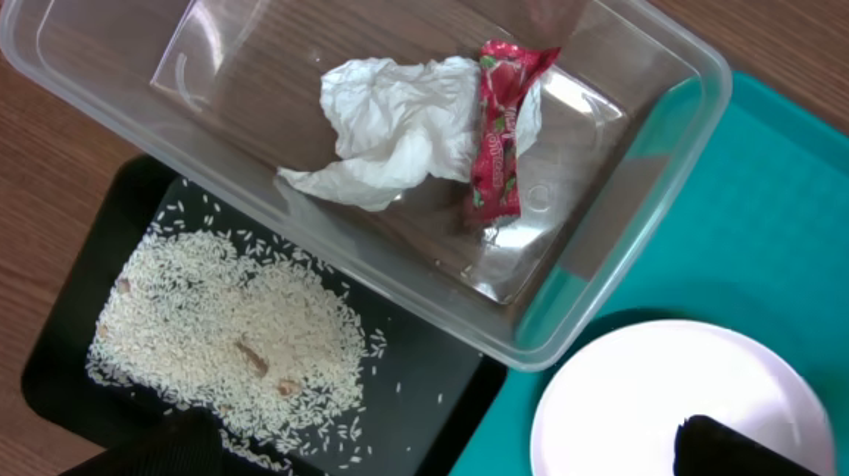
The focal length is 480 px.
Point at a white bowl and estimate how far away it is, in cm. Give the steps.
Position in the image: (670, 369)
Edges: (532, 467), (803, 380)
Apparent size = sqrt((803 - 532)^2 + (467 - 380)^2) = 285 px
Physical size ≈ 20.1 cm
Depth = focal length * physical size / apparent size = 480 * 20.1 / 285 = 33.9 cm
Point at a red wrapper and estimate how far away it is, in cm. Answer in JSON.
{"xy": [515, 65], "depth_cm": 29.9}
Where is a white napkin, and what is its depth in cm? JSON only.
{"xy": [400, 109], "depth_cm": 28.0}
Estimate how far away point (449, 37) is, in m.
0.311
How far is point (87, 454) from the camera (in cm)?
34.6
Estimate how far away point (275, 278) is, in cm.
33.0
